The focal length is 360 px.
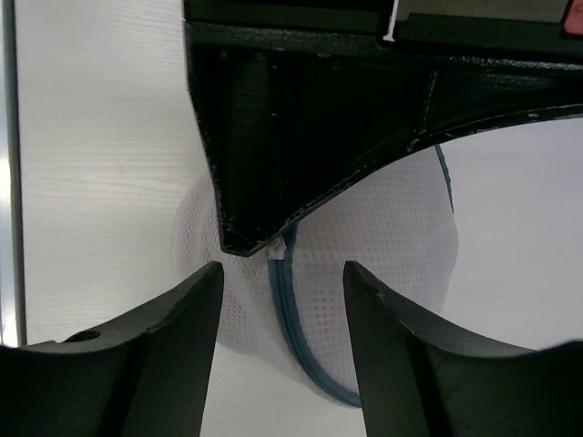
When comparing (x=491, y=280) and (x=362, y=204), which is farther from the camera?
(x=491, y=280)

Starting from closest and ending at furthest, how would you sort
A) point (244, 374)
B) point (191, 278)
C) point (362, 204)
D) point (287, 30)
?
point (287, 30) < point (191, 278) < point (362, 204) < point (244, 374)

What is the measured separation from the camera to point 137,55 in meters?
0.269

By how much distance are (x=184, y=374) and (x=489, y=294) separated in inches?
14.37

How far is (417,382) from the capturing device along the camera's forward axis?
68mm

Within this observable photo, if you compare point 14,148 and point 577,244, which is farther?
point 577,244

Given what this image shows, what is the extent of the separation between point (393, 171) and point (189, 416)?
0.136 metres

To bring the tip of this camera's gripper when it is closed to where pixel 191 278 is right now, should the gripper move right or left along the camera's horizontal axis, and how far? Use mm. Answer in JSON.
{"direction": "left", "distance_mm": 30}

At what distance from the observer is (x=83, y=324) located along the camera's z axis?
10.50 inches

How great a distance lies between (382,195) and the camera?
0.173m

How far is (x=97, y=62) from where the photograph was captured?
26.2 cm

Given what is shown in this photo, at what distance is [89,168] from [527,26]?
0.910 feet

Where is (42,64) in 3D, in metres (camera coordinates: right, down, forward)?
(-0.178, -0.113, 0.252)

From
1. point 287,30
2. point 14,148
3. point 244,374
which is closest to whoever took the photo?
point 287,30

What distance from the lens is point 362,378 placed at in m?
0.116

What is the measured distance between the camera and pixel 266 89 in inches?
3.74

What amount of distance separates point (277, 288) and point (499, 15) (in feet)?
0.373

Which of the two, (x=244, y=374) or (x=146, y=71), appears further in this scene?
(x=244, y=374)

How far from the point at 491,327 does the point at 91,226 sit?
0.391 metres

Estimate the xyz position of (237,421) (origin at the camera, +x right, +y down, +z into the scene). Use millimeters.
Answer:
(-46, 171, 302)

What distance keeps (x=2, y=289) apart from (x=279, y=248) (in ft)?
0.761

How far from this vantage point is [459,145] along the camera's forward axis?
13.89 inches

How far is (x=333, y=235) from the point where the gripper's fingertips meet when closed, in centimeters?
2.8

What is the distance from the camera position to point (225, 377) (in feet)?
0.977

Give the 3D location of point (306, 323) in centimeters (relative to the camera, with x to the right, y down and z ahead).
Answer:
(0.7, 4.5, 15.9)

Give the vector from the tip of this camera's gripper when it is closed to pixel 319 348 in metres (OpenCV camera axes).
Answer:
(0.017, 0.038, 0.015)

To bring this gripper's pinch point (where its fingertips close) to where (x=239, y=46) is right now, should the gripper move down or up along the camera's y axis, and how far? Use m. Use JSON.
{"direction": "up", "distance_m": 0.062}
